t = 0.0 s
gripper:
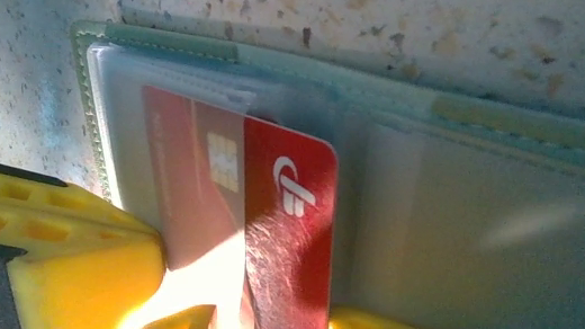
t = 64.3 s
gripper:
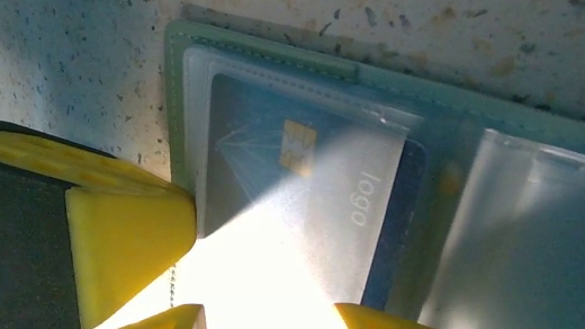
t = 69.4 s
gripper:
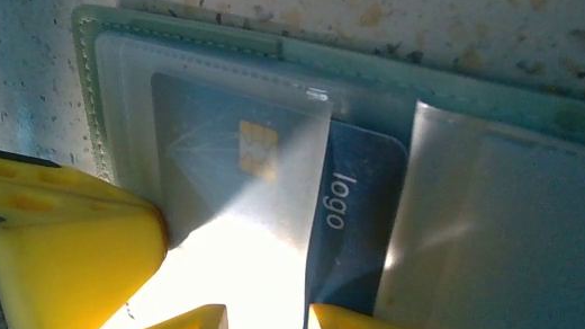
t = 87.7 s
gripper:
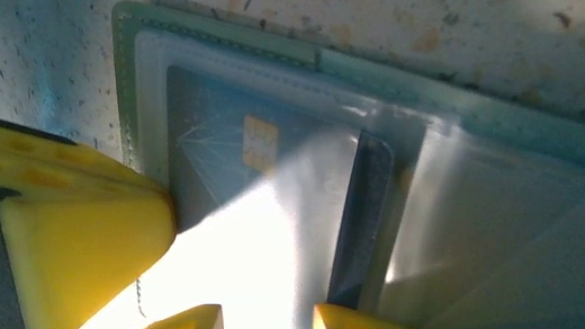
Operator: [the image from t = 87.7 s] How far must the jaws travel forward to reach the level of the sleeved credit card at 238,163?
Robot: Approx. 1.7 cm.
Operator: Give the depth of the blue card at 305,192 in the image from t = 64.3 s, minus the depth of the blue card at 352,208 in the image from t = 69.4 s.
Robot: 2.8 cm.
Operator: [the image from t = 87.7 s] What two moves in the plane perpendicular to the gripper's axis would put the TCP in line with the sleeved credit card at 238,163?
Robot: Left by 0.7 cm and up by 3.0 cm.
